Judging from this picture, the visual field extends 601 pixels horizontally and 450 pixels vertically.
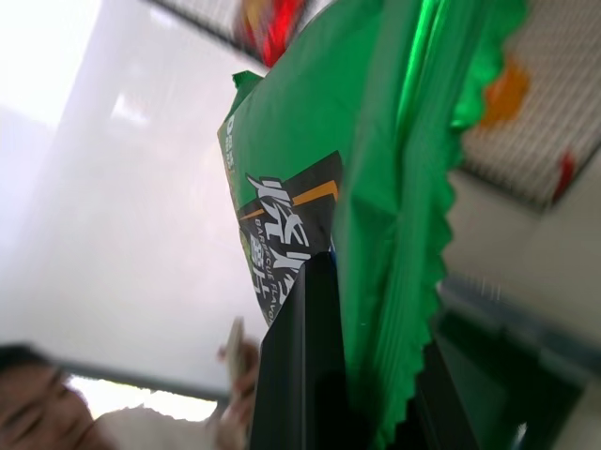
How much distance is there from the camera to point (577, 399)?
15.0 cm

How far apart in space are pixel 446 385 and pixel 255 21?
0.263 metres

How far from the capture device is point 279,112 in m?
0.103

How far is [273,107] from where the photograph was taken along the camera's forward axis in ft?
0.349

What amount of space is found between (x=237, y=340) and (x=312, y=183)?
460 mm

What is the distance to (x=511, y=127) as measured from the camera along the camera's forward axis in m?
0.317

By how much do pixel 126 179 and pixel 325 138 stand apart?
87.6cm

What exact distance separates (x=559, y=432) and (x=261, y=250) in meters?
0.148

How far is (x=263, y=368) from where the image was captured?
0.218 feet

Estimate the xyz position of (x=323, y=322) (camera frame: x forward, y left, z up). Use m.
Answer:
(0.066, -0.004, -0.017)

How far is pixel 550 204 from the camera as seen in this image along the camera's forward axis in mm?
255

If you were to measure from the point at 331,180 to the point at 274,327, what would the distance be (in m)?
0.037

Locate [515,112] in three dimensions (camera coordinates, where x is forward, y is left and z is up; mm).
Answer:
(312, -186, 100)

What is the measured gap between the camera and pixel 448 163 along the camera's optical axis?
54 mm

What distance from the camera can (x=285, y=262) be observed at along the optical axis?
12.2 cm

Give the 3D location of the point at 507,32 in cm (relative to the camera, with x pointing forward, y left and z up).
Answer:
(4.9, -2.8, 2.6)

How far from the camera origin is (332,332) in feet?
0.211
